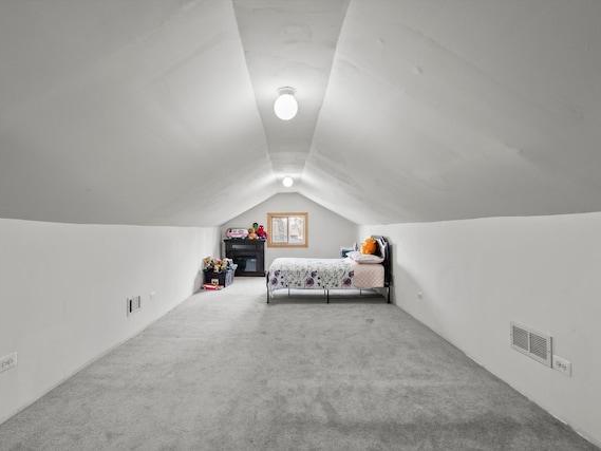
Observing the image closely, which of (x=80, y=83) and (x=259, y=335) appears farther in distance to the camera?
(x=259, y=335)

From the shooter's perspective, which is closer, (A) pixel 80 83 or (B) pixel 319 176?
(A) pixel 80 83

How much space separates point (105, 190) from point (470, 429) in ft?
9.34

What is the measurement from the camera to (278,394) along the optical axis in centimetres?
249

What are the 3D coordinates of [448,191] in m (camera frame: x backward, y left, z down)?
(-2.82, -1.20, -0.28)

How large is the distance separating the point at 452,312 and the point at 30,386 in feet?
12.2

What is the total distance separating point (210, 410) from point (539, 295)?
2373mm

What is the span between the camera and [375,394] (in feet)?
8.20

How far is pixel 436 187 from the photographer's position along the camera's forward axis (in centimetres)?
288

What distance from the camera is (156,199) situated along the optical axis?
326 cm

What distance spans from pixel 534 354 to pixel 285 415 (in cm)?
177

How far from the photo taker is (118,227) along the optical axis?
3.54 metres

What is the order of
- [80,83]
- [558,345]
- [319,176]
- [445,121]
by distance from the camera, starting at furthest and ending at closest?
[319,176] → [558,345] → [445,121] → [80,83]

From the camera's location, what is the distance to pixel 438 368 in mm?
2988

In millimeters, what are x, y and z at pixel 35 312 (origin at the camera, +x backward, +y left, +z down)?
(-2356, 1884, 614)

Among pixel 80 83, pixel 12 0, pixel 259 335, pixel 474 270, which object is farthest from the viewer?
pixel 259 335

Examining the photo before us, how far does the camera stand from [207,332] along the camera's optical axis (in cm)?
395

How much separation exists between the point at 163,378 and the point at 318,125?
100 inches

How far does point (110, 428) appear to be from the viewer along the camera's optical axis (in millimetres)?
2024

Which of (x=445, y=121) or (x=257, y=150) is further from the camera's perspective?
(x=257, y=150)

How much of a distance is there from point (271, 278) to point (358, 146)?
3.17 metres

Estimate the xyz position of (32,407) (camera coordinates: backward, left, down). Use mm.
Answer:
(-2245, 1818, 1229)

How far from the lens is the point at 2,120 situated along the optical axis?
126cm
